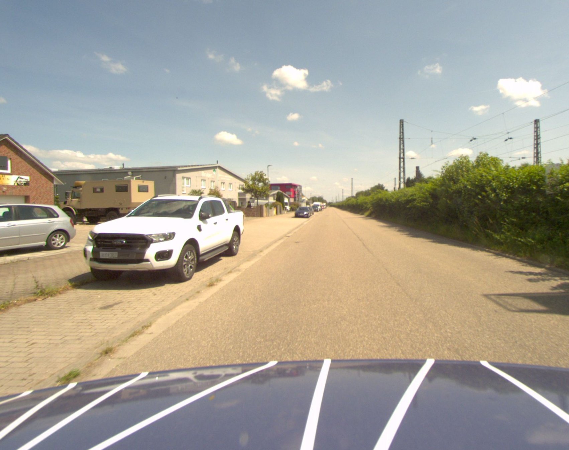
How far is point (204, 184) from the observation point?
154ft

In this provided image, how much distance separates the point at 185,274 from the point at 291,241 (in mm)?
8282

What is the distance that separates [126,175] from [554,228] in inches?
1826

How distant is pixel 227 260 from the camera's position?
9.77m

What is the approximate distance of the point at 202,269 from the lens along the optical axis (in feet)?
28.2

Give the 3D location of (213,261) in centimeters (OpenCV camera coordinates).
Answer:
(-170, 91, 814)

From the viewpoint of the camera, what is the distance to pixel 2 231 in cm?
932

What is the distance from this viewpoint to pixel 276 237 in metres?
16.2

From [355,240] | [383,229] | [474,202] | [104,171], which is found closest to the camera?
[474,202]

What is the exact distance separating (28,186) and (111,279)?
24.2m

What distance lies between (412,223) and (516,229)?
32.9ft

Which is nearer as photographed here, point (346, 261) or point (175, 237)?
point (175, 237)

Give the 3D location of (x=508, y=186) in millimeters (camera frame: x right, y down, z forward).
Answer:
(7107, -1206, 8665)

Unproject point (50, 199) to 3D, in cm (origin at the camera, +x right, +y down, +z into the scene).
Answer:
(-1810, -212, 2704)

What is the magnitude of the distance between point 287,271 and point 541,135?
123 feet

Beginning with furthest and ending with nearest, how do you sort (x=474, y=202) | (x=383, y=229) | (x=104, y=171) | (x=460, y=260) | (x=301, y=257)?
(x=104, y=171), (x=383, y=229), (x=474, y=202), (x=301, y=257), (x=460, y=260)

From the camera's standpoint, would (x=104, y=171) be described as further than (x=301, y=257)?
Yes

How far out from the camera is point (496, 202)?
8.75m

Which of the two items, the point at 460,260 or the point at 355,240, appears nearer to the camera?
the point at 460,260

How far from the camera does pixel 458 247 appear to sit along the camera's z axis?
10045mm

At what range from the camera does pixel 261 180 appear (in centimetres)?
3919

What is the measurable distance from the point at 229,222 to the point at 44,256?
572 cm

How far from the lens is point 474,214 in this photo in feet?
33.1
